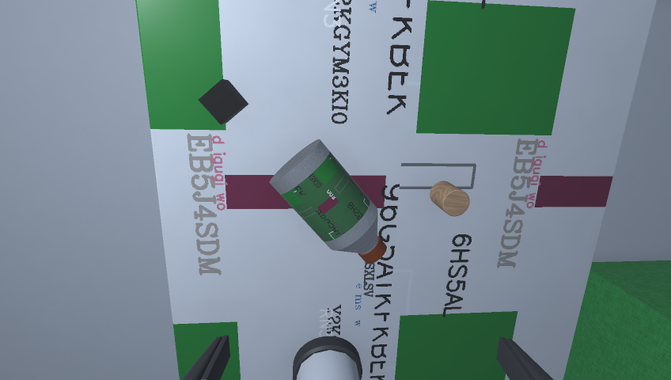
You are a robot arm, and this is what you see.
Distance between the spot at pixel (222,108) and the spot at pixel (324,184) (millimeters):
122
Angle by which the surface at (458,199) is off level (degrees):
0
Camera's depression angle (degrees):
74
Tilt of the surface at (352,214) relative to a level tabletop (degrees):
22
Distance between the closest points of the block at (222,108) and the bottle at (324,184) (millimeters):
72
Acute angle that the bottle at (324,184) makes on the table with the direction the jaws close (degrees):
51
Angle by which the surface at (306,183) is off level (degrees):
2
